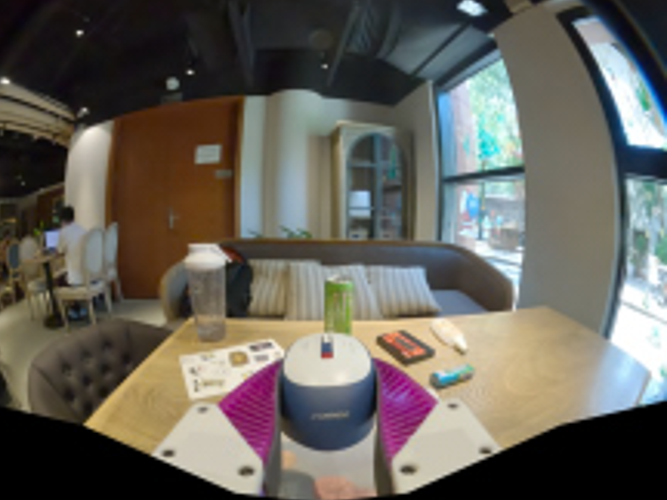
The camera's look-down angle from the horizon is 8 deg.
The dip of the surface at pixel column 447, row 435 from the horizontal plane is 8 deg.
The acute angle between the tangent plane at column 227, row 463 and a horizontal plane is 7 deg.
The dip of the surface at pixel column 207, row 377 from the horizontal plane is 0 deg.
